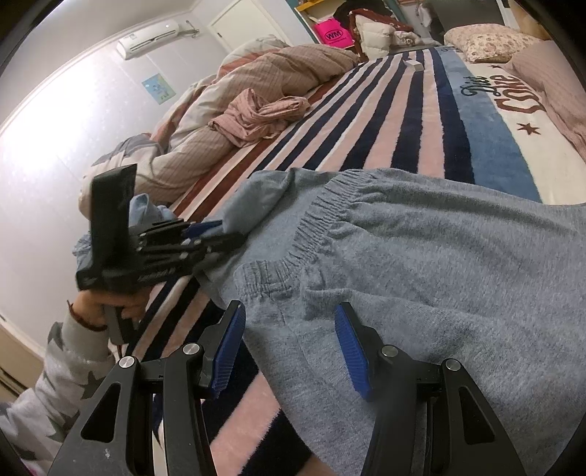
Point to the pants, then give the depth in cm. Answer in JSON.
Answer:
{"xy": [421, 264], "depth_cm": 10.3}

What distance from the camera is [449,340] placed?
75 mm

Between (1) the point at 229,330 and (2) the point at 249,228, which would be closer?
(1) the point at 229,330

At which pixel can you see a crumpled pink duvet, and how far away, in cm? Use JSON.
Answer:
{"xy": [256, 81], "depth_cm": 57.8}

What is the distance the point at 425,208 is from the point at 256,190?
163 millimetres

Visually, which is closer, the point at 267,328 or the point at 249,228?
the point at 267,328

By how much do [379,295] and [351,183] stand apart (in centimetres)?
8.0

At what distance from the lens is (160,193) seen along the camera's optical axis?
0.556m

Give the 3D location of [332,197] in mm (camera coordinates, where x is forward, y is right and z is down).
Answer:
(152, 31, -36)

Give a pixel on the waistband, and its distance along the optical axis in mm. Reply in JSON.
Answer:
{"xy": [322, 219], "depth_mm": 151}

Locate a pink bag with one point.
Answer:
(331, 33)

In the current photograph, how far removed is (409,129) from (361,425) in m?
0.327

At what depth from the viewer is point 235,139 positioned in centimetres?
58.6

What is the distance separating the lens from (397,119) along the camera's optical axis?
0.923 feet

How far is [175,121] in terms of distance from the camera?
2.110ft

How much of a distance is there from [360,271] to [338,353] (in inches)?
1.87

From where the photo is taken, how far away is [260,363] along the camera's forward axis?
0.124 metres

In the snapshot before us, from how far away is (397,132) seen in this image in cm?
25.7

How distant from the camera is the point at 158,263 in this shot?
0.165 metres

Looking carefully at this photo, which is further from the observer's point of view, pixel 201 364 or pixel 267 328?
pixel 267 328

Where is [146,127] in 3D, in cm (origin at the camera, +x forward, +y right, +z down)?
(185.4, -154.9, -133.8)
